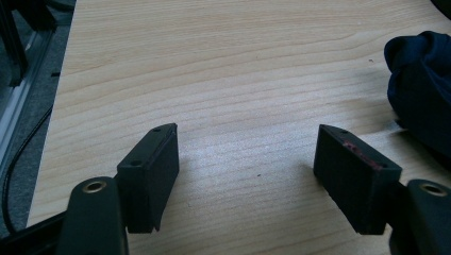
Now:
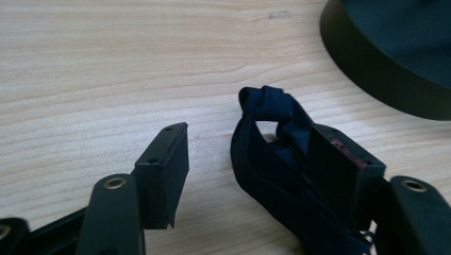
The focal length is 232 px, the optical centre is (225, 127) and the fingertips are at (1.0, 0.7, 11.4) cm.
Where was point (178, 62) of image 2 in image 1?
[285, 33]
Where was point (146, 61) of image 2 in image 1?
[253, 33]
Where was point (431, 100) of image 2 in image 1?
out of view
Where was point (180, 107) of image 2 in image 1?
[301, 74]
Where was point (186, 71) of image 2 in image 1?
[296, 41]
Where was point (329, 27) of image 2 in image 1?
out of view
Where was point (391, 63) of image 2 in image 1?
out of view
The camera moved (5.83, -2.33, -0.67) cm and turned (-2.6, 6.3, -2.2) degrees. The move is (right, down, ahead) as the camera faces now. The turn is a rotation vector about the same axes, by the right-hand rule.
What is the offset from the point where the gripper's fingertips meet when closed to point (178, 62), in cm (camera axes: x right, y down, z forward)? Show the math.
In image 1: (285, 33)
Lens distortion: small
Without the rotation = (285, 33) rotated by (2.6, -6.3, 2.2) degrees = (263, 25)
Disparity in x = 263 − 178 = 85 px
Pixels from centre = 263 − 225 = 38 px
Depth = (focal length × move right − pixels from centre × move ahead) / disparity = (232 × 5.83 − 38 × (-0.67)) / 85 = (1352.56 − (-25.46)) / 85 = 1378.02 / 85 = 16.2 cm
Right of the camera = (x − centre x) × depth / focal length = (178 − 225) × 16.2 / 232 = -3.3 cm
Down from the camera = (y − centre y) × depth / focal length = (62 − 127) × 16.2 / 232 = -4.5 cm
From the fingertips = (right, down, depth) − fingertips = (-3.3, -4.5, 16.2) − (1.0, 0.7, 11.4) = (-4.3, -5.2, 4.8) cm
Between the fingers? no
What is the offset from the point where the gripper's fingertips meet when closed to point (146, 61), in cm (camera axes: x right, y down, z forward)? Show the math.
In image 1: (253, 33)
Lens distortion: small
Without the rotation = (253, 33) rotated by (2.6, -6.3, 2.2) degrees = (231, 22)
Disparity in x = 231 − 146 = 85 px
Pixels from centre = 231 − 225 = 6 px
Depth = (focal length × move right − pixels from centre × move ahead) / disparity = (232 × 5.83 − 6 × (-0.67)) / 85 = (1352.56 − (-4.02)) / 85 = 1356.58 / 85 = 16.0 cm
Right of the camera = (x − centre x) × depth / focal length = (146 − 225) × 16.0 / 232 = -5.4 cm
Down from the camera = (y − centre y) × depth / focal length = (61 − 127) × 16.0 / 232 = -4.6 cm
From the fingertips = (right, down, depth) − fingertips = (-5.4, -4.6, 16.0) − (1.0, 0.7, 11.4) = (-6.4, -5.3, 4.6) cm
Between the fingers? no
